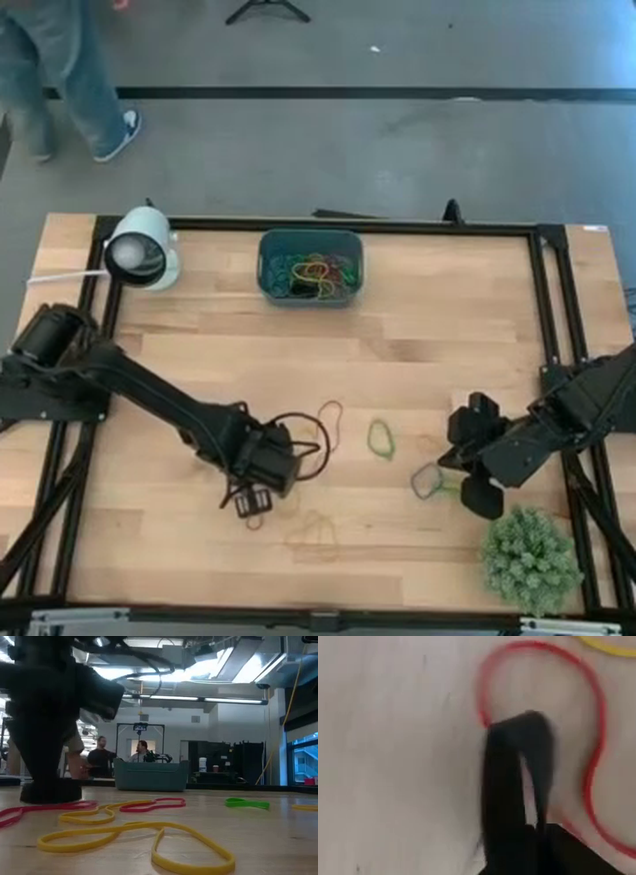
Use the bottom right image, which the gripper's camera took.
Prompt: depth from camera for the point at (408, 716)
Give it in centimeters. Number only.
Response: 11.9

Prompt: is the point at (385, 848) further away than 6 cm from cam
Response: Yep

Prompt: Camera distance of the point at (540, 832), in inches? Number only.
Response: 3.9

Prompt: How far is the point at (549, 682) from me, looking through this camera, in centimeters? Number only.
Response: 11.4

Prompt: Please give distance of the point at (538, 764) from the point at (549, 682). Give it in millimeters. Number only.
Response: 25

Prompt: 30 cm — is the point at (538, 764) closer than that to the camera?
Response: Yep

